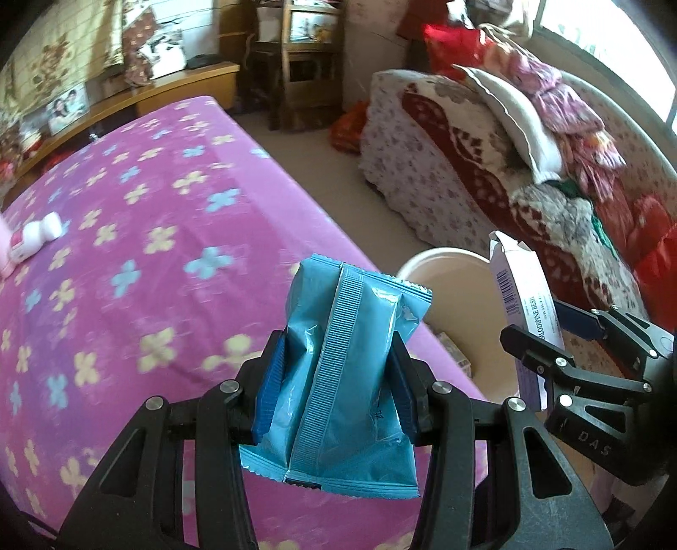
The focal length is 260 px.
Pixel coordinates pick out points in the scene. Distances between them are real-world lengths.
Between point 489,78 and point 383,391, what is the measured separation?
0.814 meters

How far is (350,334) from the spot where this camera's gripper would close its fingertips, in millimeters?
30

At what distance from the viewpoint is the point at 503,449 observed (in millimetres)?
50

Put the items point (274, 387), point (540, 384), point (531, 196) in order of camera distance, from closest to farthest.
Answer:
point (274, 387), point (540, 384), point (531, 196)

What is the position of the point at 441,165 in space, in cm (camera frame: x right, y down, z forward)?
(29.3, -30.8, 63.6)

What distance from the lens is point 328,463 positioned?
0.081 m

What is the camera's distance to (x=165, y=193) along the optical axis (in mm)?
268

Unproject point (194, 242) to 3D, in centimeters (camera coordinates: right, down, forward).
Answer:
(-14.0, -3.4, 23.1)

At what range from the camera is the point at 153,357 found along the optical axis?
16.4 cm

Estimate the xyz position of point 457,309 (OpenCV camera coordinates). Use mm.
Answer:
(242, 65, 475)

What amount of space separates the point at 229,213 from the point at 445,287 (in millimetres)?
377

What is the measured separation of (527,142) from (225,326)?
69.9cm

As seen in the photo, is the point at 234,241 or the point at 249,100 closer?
the point at 234,241

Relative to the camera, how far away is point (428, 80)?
55.1 cm

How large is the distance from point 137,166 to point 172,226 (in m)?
0.197

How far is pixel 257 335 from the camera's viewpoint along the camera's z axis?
19.0cm

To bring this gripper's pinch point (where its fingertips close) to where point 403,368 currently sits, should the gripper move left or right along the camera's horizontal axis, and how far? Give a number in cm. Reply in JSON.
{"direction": "right", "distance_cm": 2.5}

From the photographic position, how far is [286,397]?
9.3 cm

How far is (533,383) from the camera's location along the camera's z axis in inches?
4.55

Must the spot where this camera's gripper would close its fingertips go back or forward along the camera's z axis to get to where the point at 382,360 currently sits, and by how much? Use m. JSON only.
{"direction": "back", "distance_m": 0.031}

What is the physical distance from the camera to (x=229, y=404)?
65 mm

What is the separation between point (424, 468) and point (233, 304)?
0.644ft

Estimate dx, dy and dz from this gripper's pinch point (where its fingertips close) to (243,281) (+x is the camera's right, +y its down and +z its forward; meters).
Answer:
(-0.078, -0.030, 0.083)

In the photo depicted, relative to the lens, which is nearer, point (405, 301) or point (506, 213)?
point (405, 301)

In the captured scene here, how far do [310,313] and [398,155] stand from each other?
2.647 feet

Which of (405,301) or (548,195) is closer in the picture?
(405,301)

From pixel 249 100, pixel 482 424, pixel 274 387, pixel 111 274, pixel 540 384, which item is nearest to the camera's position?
pixel 482 424
